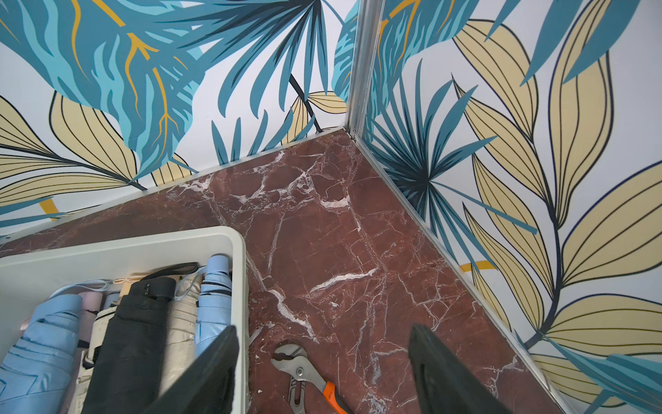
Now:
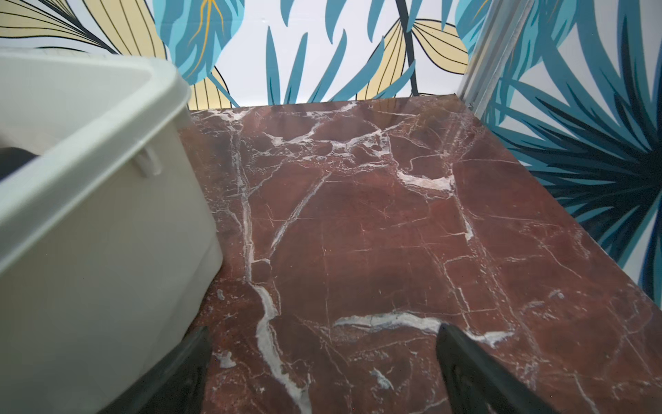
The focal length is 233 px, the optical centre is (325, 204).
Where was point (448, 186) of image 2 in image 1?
[347, 203]
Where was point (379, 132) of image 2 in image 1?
[304, 174]
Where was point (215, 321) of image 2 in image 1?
[257, 312]
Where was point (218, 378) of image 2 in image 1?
[270, 332]
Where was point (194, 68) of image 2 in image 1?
[159, 158]
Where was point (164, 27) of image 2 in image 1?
[131, 140]
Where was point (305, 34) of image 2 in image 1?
[239, 118]
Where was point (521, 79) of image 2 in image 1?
[375, 119]
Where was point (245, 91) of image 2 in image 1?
[199, 160]
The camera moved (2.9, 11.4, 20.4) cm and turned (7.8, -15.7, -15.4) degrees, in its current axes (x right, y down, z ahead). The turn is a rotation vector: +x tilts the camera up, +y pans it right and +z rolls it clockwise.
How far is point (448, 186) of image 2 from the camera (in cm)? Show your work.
In image 1: (347, 203)
Lens distortion: small
Corrected for the turn = (347, 203) rotated by (-7.8, 15.7, 15.4) degrees = (410, 251)
Shift in y = 251 - 186 = 65 px
Pixels from centre = 251 - 204 = 47 px
Depth = (focal length * move down - pixels from centre * move ahead) / shift = (233 * 11.4 - 47 * 20.4) / 65 = (2656.2 - 958.8) / 65 = 1697.4 / 65 = 26.1 cm
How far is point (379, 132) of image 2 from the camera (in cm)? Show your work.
In image 1: (304, 174)
Lens distortion: small
Corrected for the turn = (304, 174) rotated by (-7.8, 15.7, 15.4) degrees = (372, 210)
Shift in y = 210 - 132 = 78 px
Pixels from centre = 210 - 204 = 6 px
Depth = (focal length * move down - pixels from centre * move ahead) / shift = (233 * 11.4 - 6 * 20.4) / 78 = (2656.2 - 122.4) / 78 = 2533.8 / 78 = 32.5 cm
